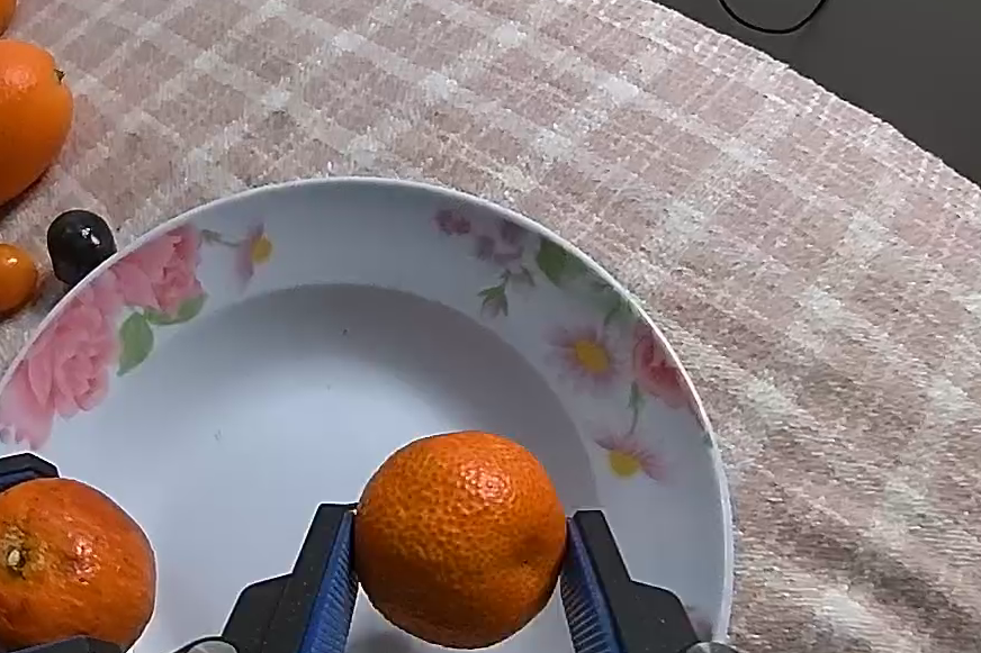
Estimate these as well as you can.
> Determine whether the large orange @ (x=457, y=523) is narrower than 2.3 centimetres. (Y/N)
N.
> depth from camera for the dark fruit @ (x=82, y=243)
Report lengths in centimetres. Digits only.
19.7
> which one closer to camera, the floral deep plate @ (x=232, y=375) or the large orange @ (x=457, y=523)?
large orange
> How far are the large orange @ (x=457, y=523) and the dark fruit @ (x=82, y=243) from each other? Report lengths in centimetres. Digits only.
16.3
